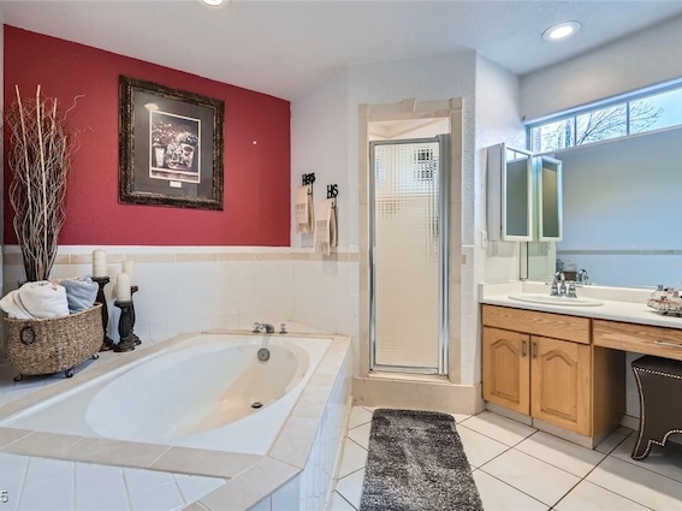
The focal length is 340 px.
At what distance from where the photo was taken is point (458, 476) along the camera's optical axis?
167cm

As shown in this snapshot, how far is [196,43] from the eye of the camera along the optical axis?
6.80 ft

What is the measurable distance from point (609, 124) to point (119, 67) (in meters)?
3.23

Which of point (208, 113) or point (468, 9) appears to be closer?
point (468, 9)

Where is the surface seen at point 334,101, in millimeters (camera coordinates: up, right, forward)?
(1133, -49, 2533)

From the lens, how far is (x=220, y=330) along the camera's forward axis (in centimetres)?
250

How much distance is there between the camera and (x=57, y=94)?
77.4 inches

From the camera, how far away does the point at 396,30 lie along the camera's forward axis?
2021 mm

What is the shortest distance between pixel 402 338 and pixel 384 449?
878 millimetres

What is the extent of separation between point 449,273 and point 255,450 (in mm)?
1757

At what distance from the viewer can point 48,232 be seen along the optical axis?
1786 mm

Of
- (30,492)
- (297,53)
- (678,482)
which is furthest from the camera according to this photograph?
(297,53)

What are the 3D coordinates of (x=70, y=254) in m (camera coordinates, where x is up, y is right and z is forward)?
(0.01, -1.64, 2.00)

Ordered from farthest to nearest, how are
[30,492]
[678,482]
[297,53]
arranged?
[297,53], [678,482], [30,492]

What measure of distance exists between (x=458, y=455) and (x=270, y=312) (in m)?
1.65

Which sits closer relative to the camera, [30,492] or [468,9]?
[30,492]

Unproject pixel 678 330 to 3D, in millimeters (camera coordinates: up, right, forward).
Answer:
(-338, 1531, 1644)

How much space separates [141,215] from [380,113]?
178cm

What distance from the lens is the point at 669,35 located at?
203cm

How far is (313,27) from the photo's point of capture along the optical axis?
1.95 metres

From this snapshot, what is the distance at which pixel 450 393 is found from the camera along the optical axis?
7.68ft

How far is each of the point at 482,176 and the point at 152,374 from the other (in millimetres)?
2365

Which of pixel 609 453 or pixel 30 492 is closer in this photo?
pixel 30 492
